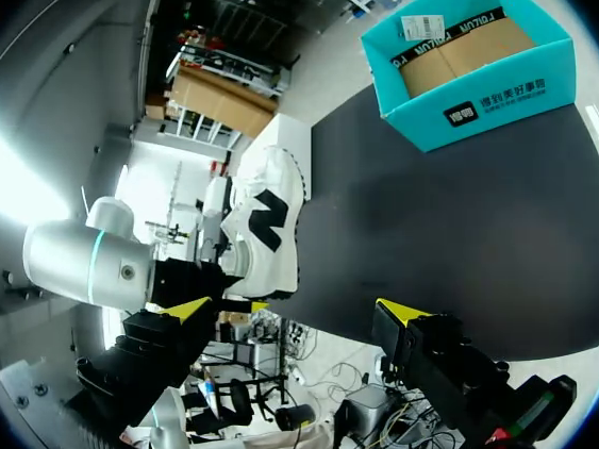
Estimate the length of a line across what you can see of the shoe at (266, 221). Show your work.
Real size ≈ 12.4 cm
Opposite edges: (225, 219), (296, 224)
Size in pixels = √((296 − 225)² + (224 − 219)²) = 71 px
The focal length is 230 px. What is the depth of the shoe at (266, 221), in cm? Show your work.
Distance from the camera = focal length × real size ÷ size in pixels = 230 × 12.4 ÷ 71 = 40.2 cm
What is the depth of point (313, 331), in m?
1.710
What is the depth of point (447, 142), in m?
0.350
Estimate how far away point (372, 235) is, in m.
0.502
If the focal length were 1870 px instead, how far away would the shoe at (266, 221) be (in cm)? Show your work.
Distance from the camera = focal length × real size ÷ size in pixels = 1870 × 12.4 ÷ 71 = 326.6 cm
